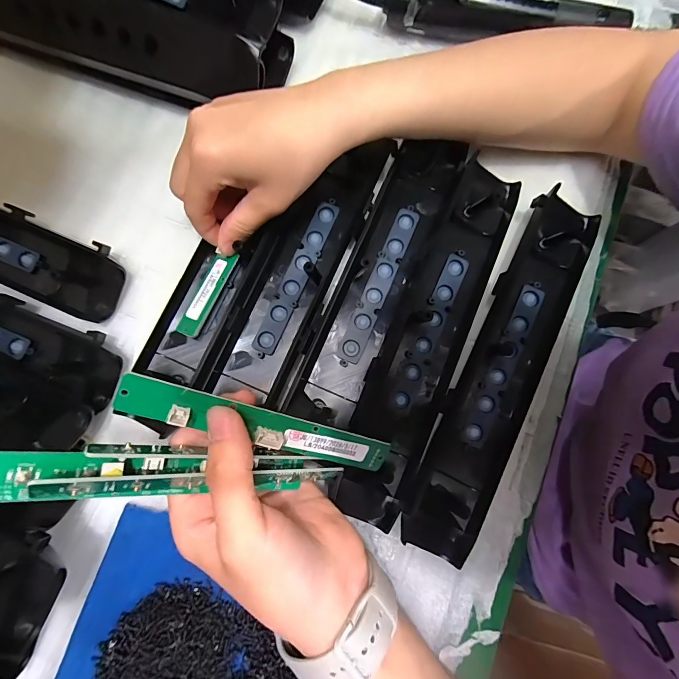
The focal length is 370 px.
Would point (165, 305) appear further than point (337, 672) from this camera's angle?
Yes

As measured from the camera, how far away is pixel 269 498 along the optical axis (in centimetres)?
20.5

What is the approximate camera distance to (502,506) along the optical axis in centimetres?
25.9

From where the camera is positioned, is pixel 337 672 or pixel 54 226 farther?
pixel 54 226

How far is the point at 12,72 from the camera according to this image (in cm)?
32.9

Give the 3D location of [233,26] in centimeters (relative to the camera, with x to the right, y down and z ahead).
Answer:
(-8.4, -25.0, 29.6)

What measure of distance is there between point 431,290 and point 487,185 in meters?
0.10

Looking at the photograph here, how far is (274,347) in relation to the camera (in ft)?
0.91

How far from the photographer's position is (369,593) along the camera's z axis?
17.6 centimetres

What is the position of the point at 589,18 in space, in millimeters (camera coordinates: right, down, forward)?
(201, -258, 299)

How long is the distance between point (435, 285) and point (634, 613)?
23.1cm

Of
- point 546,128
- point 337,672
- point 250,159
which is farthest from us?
point 546,128

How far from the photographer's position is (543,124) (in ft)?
0.86

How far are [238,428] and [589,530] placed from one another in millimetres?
265

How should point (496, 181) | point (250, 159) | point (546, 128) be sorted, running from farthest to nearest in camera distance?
point (496, 181)
point (546, 128)
point (250, 159)

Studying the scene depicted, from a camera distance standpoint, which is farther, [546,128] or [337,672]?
[546,128]

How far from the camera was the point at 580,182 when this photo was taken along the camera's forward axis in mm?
303

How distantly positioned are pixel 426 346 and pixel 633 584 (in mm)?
183

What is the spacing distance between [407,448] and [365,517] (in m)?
0.05

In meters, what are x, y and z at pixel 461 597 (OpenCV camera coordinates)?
(0.082, 0.174, 0.250)

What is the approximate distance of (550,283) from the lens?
0.28 m

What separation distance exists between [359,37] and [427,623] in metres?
0.46

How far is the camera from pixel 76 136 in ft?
1.05
